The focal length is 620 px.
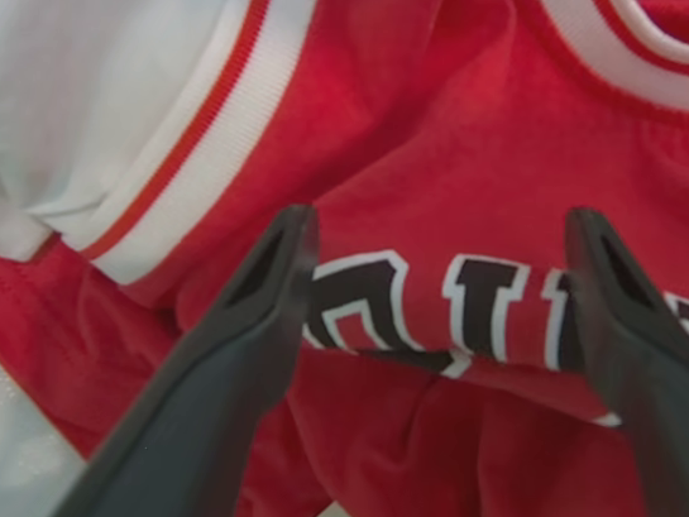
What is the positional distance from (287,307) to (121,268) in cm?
6.4

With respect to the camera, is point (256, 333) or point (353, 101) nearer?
point (256, 333)

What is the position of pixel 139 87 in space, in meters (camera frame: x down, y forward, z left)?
(-0.032, 0.119, 0.038)

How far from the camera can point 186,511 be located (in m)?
0.07

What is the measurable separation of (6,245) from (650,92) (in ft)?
0.50

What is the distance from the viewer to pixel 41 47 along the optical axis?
0.327ft

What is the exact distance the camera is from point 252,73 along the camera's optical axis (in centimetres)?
12.2

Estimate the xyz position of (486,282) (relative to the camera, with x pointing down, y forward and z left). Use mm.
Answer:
(4, 106, -25)

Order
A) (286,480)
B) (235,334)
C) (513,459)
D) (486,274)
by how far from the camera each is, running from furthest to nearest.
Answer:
(286,480), (513,459), (486,274), (235,334)

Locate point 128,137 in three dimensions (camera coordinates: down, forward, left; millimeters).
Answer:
(-24, 124, 42)

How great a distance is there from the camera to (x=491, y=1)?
0.400ft

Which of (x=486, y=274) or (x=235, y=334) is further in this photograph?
(x=486, y=274)

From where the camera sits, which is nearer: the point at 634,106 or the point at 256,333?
the point at 256,333

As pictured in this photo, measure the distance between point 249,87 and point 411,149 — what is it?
35 millimetres

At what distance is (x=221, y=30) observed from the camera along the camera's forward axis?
11.9 centimetres

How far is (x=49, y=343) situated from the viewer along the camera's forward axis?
173 mm

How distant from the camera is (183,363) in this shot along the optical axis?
7.9 cm

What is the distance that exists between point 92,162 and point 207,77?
2.8 centimetres

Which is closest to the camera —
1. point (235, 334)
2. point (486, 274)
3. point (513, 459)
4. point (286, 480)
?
point (235, 334)

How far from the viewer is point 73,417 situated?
170mm

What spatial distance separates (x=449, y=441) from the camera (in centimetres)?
14.9

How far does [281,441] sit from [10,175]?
0.09 metres
